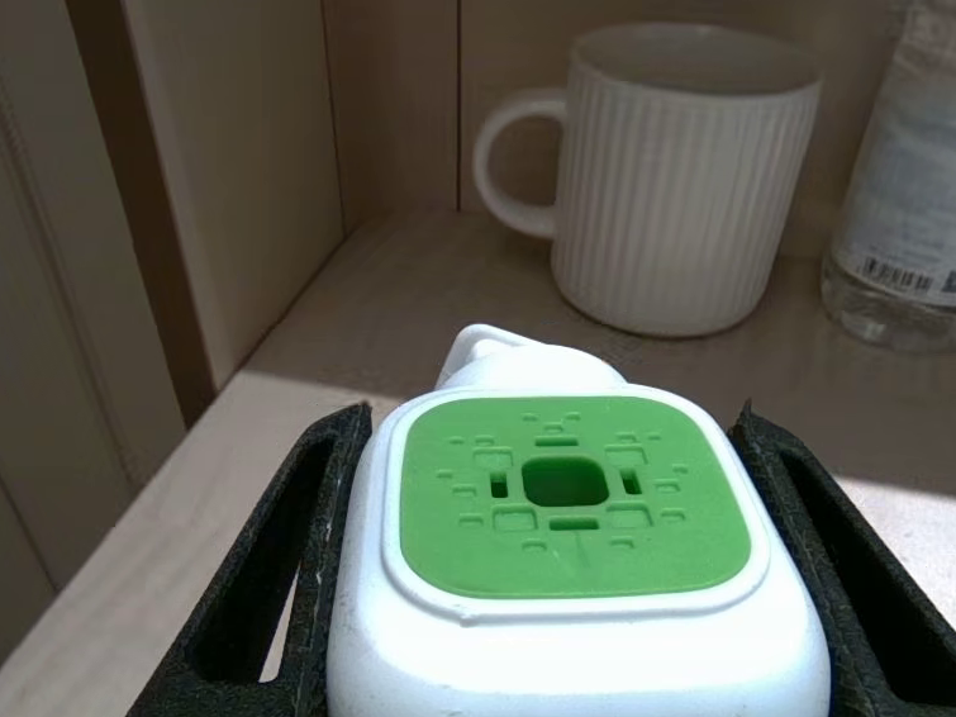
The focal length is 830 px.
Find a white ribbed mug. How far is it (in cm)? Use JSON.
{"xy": [685, 109], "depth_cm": 26.2}
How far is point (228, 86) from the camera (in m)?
0.259
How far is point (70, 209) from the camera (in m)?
0.463
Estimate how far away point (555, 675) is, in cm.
6.9
